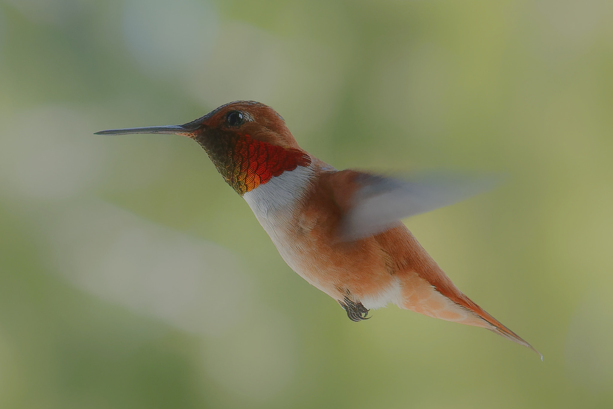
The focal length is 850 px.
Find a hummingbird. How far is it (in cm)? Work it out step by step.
Location: (335, 217)
Opposite edges: (101, 131), (540, 355)
Span in the image = sqrt((540 - 101)^2 + (355 - 131)^2) = 493 px
True span ≈ 8.2 cm
Depth = focal length * true span / span in the image = 850 * 8.2 / 493 = 14.1 cm
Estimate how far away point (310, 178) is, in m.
0.14
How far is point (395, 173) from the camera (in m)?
0.12
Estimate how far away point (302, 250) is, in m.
0.14
